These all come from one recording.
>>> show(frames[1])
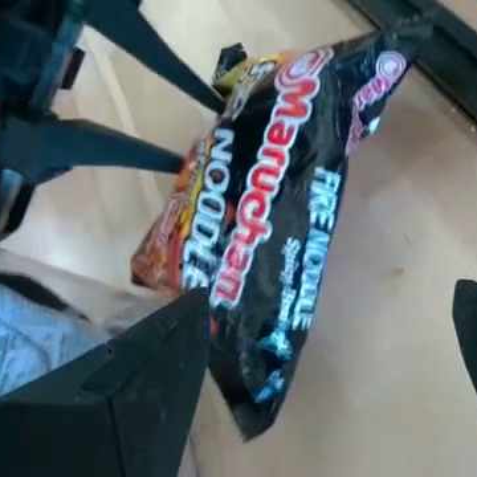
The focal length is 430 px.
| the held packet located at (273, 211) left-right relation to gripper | Left. |
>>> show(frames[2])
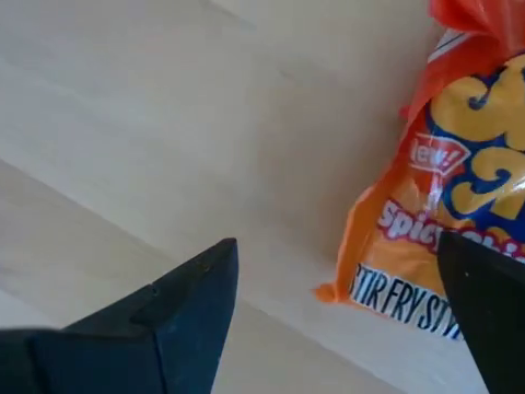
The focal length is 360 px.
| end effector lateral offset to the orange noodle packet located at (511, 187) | 0.05m to the right. |
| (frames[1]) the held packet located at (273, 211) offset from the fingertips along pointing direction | 0.05m. |
